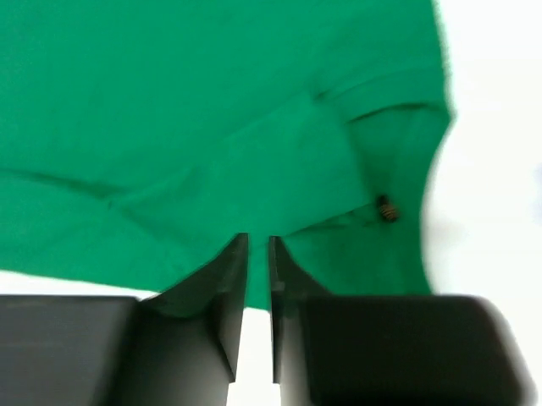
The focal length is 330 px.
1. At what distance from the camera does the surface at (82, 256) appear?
The surface at (82, 256) sits about 12.5 inches away.
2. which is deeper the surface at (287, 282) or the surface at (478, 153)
The surface at (478, 153) is further.
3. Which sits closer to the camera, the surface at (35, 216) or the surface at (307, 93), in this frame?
That would be the surface at (307, 93).
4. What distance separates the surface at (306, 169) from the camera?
Its depth is about 8.9 inches.
